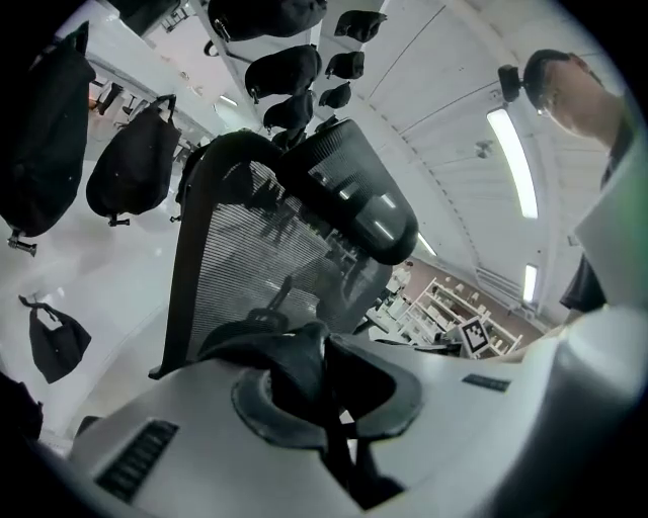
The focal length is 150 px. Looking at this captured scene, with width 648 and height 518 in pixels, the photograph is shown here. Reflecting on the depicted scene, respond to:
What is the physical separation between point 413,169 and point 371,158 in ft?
9.152

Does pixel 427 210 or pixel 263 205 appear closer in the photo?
pixel 263 205

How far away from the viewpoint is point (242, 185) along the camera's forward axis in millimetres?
194

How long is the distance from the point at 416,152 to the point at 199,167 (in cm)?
304.7

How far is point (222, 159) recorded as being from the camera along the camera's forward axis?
16.3cm

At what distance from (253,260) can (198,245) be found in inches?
3.44

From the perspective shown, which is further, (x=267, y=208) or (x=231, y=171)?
(x=267, y=208)

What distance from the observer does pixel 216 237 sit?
0.645 feet

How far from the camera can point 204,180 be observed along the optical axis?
0.161m

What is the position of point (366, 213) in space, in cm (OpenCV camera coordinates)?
(9.1, -9.5, 30.4)

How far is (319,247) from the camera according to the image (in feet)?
1.014

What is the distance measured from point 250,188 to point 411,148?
299.0 centimetres

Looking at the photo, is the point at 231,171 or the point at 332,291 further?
the point at 332,291

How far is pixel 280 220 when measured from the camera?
24.8 centimetres

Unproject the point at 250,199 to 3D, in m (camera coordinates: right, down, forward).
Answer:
(-0.108, -0.090, 0.209)

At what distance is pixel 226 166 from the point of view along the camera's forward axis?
170mm

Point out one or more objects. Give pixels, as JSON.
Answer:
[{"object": "plain black strap", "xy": [329, 445]}]

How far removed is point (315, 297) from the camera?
336 millimetres
